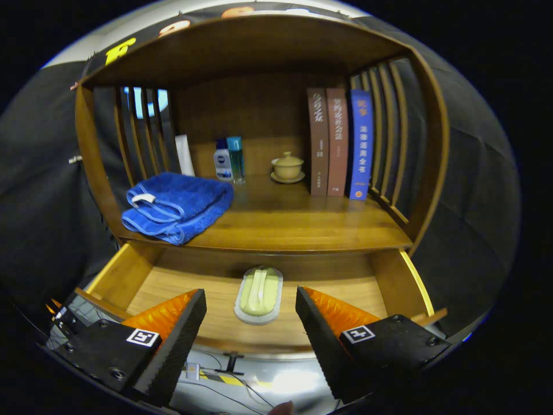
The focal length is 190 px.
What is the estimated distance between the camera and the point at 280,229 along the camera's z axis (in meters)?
0.299

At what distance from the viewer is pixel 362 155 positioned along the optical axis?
336mm

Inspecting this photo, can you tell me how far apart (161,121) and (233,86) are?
0.745 feet

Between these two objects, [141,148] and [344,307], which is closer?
[344,307]

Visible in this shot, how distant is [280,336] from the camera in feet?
0.737

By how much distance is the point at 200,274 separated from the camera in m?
0.340

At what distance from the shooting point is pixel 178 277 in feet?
1.067

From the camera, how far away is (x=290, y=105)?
439 mm

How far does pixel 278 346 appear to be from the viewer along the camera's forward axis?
20.6 cm

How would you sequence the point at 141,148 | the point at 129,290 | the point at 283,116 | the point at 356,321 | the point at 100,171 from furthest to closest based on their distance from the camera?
the point at 283,116, the point at 141,148, the point at 129,290, the point at 100,171, the point at 356,321

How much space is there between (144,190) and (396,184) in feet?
1.547

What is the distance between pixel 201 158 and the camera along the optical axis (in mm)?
532

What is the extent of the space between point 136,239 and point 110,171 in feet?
3.253

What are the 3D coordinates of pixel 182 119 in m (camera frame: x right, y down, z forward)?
(-0.270, -0.313, 0.460)

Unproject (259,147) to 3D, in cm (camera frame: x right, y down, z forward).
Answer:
(-4.4, -19.6, 51.0)

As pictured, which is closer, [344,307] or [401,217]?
[344,307]

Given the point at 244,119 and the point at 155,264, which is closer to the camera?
the point at 155,264

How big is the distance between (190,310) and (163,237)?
213mm

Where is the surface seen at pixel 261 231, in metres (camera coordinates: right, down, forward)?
(-0.024, 0.043, 0.296)

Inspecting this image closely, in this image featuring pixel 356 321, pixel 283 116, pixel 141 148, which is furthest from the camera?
pixel 283 116

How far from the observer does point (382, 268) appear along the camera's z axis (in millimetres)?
295

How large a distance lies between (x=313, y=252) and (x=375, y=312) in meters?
0.187

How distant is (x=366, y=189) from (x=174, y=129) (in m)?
0.551
